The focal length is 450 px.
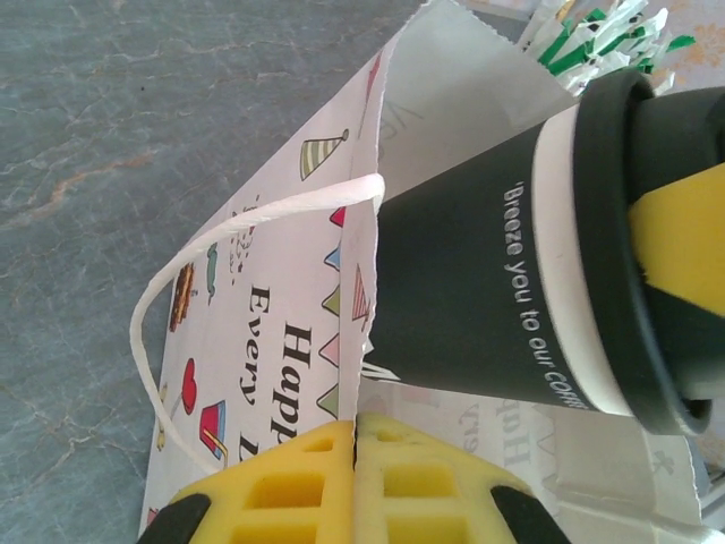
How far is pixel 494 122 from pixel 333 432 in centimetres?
12.6

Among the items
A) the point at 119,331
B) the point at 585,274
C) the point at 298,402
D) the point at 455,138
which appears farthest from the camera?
the point at 119,331

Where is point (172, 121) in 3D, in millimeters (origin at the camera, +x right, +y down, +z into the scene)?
(-163, -134, 392)

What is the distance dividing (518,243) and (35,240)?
349 mm

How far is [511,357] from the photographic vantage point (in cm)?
10.5

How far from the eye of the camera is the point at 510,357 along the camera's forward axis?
0.105m

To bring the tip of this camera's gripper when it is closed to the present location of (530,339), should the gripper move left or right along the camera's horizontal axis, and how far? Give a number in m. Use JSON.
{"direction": "right", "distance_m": 0.037}

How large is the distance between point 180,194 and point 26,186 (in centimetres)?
10.8

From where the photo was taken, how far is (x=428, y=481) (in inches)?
2.79

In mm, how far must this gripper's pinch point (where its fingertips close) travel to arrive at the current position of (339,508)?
36

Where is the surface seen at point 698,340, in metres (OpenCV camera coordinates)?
(0.063, 0.012, 0.081)

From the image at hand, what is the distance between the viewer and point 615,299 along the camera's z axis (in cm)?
8.3

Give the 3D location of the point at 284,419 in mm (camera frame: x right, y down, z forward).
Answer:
(-19, 39, 118)

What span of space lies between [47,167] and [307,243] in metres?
0.322

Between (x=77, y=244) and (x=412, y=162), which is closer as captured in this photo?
(x=412, y=162)

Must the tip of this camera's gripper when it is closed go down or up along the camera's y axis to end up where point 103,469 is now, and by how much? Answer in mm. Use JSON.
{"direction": "down", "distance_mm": 98}

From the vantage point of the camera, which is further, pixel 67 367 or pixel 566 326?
pixel 67 367

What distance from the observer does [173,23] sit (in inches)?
16.65

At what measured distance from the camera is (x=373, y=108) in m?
0.103

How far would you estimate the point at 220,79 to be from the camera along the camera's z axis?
1.397 feet

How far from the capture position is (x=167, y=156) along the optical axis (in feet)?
1.250

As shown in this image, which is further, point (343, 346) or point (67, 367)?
point (67, 367)

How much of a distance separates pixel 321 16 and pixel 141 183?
29.6 cm

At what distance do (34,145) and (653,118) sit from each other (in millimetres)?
401

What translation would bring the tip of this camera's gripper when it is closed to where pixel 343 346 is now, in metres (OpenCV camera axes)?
(-0.004, -0.019, 0.005)

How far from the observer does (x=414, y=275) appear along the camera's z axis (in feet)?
0.400

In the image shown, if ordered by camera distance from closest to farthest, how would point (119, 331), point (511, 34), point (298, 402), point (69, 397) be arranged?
point (298, 402)
point (69, 397)
point (119, 331)
point (511, 34)
